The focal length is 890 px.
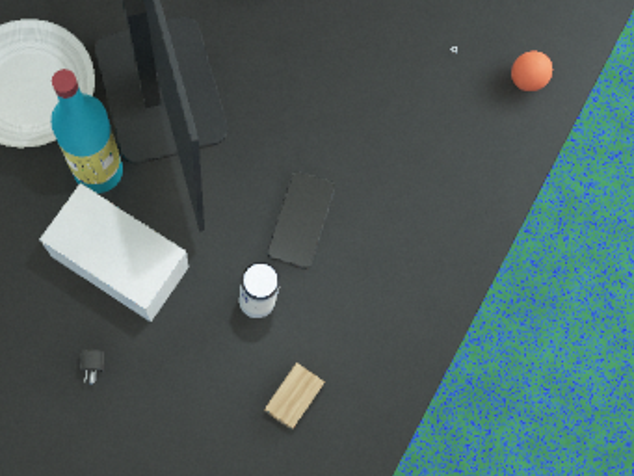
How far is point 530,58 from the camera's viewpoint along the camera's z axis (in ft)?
4.633

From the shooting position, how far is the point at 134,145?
1360 mm

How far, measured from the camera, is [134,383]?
126.8 cm

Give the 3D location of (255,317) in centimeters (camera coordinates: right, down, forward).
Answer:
(-9.1, 11.6, 130.1)

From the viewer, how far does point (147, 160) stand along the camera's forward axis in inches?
53.49

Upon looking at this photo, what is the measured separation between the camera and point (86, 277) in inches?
50.60

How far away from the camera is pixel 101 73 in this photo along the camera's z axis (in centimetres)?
138.8

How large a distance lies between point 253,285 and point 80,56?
0.487m

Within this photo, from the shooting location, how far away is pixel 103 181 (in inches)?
51.28

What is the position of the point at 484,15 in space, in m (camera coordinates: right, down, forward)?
(0.258, -0.348, 1.490)

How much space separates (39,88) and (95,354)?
441mm

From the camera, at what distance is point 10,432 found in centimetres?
122.8

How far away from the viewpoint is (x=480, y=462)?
2067mm

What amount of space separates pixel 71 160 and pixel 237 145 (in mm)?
273

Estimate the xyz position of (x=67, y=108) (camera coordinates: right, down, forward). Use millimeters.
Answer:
(-314, -163, 1107)
